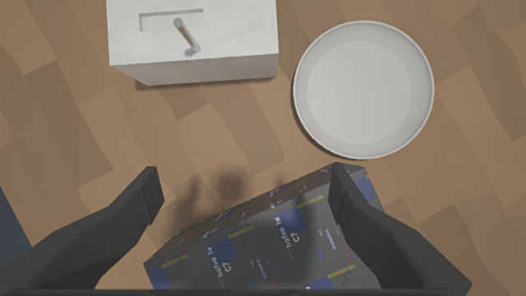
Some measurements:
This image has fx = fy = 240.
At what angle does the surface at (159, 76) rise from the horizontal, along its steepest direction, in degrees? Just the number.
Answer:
90
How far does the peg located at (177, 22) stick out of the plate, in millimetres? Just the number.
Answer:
44
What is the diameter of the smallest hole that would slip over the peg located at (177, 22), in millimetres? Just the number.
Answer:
7
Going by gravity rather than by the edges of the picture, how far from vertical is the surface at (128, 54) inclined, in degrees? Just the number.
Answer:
90
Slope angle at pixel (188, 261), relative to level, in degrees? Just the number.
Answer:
0
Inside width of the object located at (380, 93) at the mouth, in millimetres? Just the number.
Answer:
147
